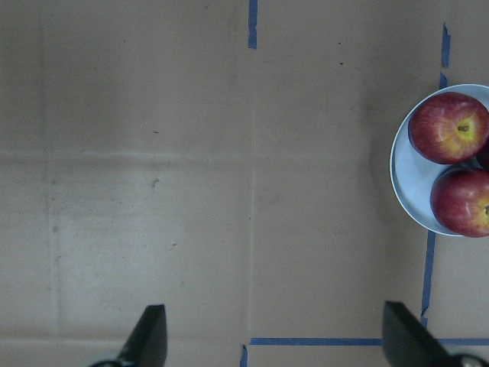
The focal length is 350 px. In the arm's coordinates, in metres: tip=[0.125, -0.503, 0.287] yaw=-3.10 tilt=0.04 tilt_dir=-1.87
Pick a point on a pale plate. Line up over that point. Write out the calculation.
Pale plate: pixel (409, 183)
Going straight down, the gripper lands at: (253, 218)
Offset right in the picture ≈ 0.194 m
Offset up in the picture ≈ 0.040 m
Picture right, in the arm's axes = (cos(yaw), sin(yaw)) = (cos(-3.10), sin(-3.10)) = (-0.999, -0.042)
Picture up, in the arm's axes = (-sin(yaw), cos(yaw)) = (0.042, -0.999)
Move = offset right × picture right + offset up × picture up = 0.194 × (-0.999, -0.042) + 0.040 × (0.042, -0.999) = (-0.192, -0.048) m
Goal = tip + move = (0.125, -0.503) + (-0.192, -0.048) = (-0.067, -0.551) m
Distance to move = √((-0.192)² + (-0.048)²) = 0.198 m
Lined up before the move (within 0.02 m)? 0.198 ≥ 0.02, so no
